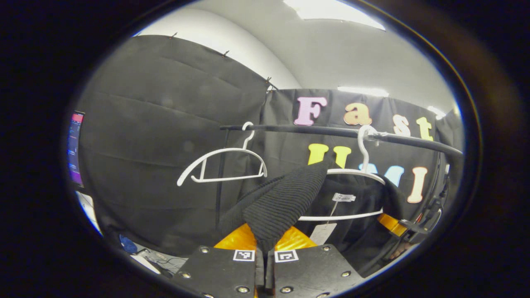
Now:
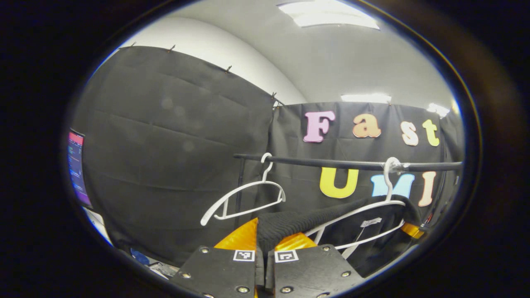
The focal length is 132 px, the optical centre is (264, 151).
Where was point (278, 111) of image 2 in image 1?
[271, 94]
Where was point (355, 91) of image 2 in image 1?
[353, 84]
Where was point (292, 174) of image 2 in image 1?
[281, 155]
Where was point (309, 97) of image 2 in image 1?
[305, 86]
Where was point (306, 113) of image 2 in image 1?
[299, 98]
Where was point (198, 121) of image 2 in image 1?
[192, 100]
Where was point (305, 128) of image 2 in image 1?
[297, 112]
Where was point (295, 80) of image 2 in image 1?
[293, 68]
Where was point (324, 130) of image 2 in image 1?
[315, 115]
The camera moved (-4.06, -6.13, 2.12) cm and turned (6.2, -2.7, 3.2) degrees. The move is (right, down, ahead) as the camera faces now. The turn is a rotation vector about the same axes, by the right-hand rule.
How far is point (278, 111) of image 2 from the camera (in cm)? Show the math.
Same point in image 1: (271, 94)
Lens distortion: too large to triangulate
Depth by eye ~ 126.6 cm
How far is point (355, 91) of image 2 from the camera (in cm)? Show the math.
Same point in image 1: (353, 84)
Lens distortion: too large to triangulate
Depth by eye ~ 191.4 cm
